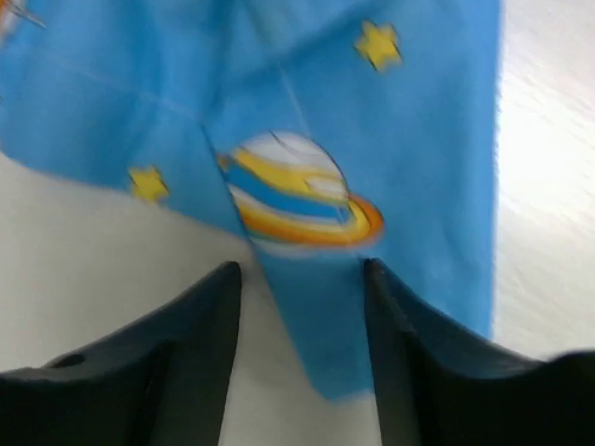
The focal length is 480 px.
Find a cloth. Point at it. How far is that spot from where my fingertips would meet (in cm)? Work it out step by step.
Where the fingertips would meet: at (301, 270), depth ~ 14.9 cm
Cloth: at (280, 78), depth ~ 13.9 cm
Ahead = object depth - fingertip depth = 13.9 - 14.9 = -1.0 cm
Right of the fingertips ~ -0.6 cm
Down from the fingertips ~ -5.7 cm
Total distance = sqrt(ahead**2 + right**2 + down**2) = sqrt((-1.0)**2 + (-0.6)**2 + (-5.7)**2) = 5.8 cm
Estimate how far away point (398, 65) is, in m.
0.137
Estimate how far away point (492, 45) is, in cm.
14.2
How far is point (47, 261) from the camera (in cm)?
15.2
